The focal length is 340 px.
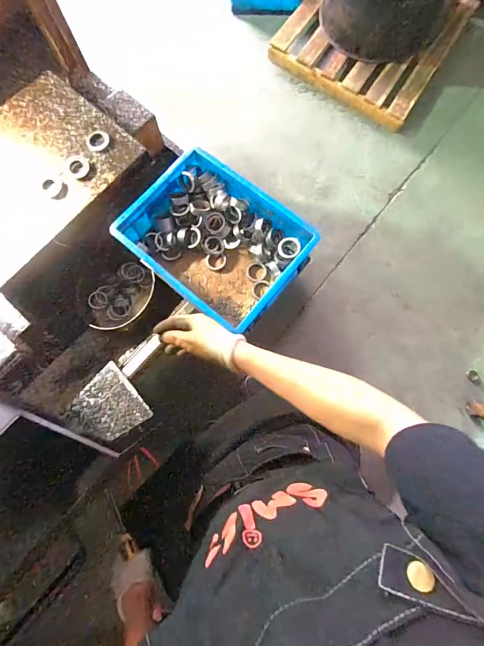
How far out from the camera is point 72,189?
66.6 centimetres

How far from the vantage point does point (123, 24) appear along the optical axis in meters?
1.451

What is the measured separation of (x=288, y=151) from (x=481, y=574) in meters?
1.641

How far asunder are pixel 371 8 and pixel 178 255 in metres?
1.460

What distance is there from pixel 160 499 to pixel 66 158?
2.254 feet

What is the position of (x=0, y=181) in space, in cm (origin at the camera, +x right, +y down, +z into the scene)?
(-49.7, -29.3, 67.4)

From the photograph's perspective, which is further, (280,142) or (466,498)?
(280,142)

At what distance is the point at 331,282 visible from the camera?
4.916 ft

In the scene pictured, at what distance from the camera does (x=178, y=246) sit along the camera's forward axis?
2.455 feet

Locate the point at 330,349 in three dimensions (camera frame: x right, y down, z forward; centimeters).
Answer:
(39.3, 10.5, 152.0)

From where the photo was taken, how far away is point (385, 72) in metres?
1.505

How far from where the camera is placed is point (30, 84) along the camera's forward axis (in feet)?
2.301

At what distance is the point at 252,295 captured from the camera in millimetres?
741

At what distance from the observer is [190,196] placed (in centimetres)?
70.9

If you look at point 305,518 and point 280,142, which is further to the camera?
point 280,142

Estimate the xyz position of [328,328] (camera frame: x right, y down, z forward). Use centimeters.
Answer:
(38.6, 1.3, 152.0)

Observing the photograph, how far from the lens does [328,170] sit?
1.576 meters

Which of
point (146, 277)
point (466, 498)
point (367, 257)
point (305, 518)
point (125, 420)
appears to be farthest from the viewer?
point (367, 257)

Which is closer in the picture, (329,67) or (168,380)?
(168,380)

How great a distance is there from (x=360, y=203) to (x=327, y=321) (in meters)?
0.603

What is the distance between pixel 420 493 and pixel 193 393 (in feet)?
1.411

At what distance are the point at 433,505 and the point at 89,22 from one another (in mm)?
2075

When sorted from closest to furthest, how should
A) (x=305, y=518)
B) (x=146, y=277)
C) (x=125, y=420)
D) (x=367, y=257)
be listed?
(x=305, y=518) < (x=125, y=420) < (x=146, y=277) < (x=367, y=257)
